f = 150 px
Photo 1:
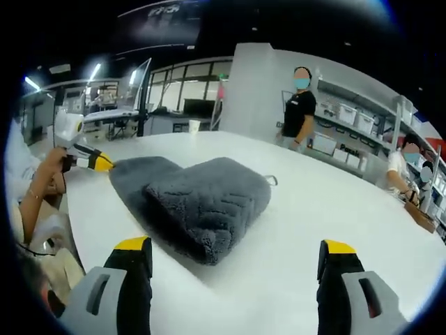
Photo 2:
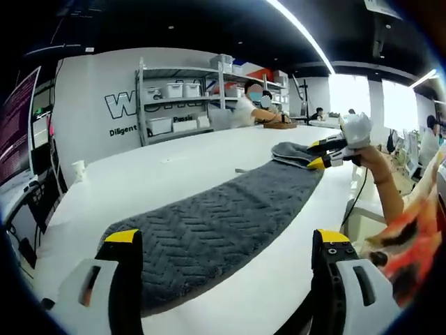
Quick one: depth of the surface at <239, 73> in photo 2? Close to 2.9 m.
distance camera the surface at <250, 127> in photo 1 The surface at <250, 127> in photo 1 sits about 2.7 m away.
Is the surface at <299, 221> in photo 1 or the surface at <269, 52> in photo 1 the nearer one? The surface at <299, 221> in photo 1, I think.
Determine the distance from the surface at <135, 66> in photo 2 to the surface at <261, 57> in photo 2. Approximately 3.5 m.
